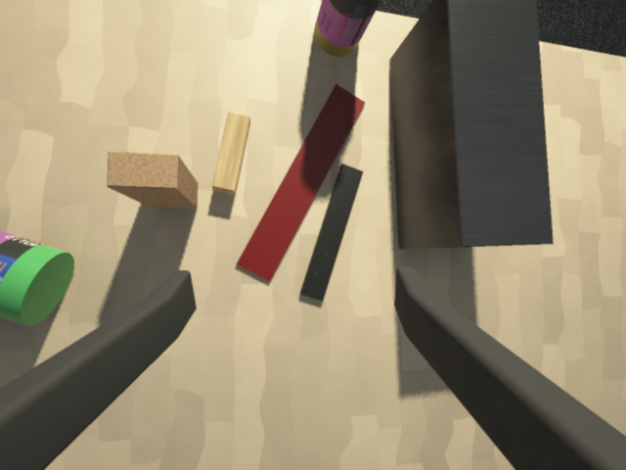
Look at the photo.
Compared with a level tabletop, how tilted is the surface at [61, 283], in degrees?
90 degrees

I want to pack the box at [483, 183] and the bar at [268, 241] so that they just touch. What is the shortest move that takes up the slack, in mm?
27 mm

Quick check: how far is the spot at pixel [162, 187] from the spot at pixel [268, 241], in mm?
108 mm

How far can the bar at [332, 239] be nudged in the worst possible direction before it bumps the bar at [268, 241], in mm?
7 mm

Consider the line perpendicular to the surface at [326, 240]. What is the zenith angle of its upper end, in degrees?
0 degrees

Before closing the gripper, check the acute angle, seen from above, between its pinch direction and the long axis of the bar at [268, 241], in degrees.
61 degrees

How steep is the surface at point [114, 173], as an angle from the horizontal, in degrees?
0 degrees

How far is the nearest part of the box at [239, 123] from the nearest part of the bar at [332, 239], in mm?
79 mm

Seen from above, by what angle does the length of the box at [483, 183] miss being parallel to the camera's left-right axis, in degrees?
88 degrees

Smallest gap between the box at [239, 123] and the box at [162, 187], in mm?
13 mm

